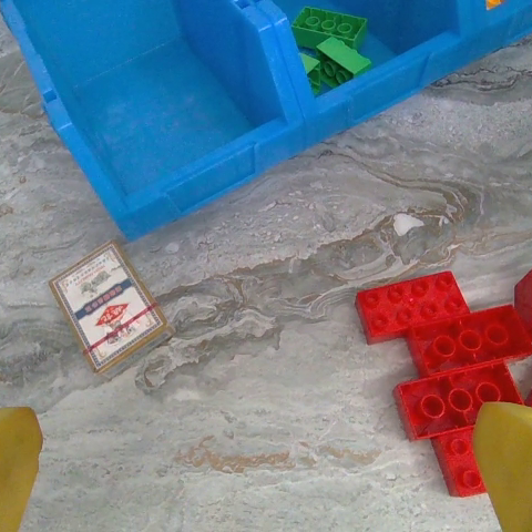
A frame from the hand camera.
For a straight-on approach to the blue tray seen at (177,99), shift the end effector 7.3 cm left and 3.7 cm up.
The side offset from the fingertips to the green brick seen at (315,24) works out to 5.7 cm right.
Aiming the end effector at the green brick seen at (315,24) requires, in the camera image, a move up.
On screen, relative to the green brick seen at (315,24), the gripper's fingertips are lower.
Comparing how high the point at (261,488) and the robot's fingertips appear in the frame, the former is lower.
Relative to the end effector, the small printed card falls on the left.
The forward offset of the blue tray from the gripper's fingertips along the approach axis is 37.4 cm.
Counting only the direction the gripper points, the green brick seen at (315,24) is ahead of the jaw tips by 39.1 cm.
